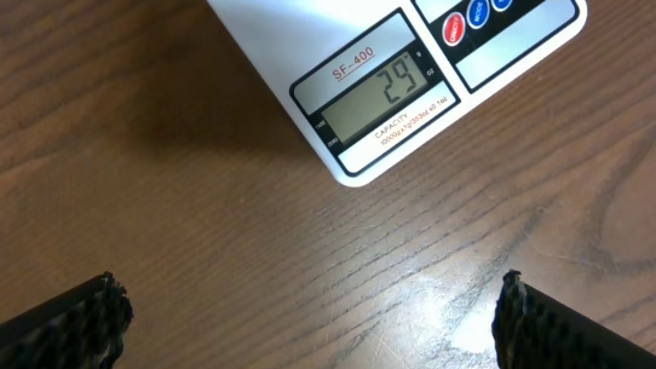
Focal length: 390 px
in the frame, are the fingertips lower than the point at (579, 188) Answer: yes
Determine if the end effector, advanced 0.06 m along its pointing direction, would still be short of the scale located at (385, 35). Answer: yes
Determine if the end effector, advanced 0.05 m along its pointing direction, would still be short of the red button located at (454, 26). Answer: yes
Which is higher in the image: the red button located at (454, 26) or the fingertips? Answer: the red button located at (454, 26)
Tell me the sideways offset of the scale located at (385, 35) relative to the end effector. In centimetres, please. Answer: right by 4 cm
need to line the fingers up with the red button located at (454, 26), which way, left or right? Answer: right
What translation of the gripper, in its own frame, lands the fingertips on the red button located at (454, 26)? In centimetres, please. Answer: right by 7 cm; up by 5 cm; forward by 13 cm
